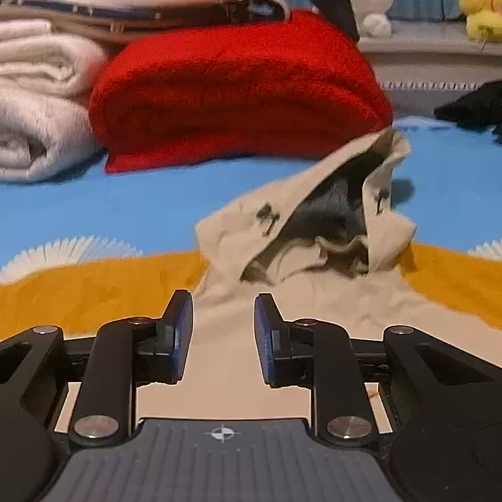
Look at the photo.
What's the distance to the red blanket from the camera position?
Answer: 29.2 inches
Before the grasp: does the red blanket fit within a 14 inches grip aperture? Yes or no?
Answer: Yes
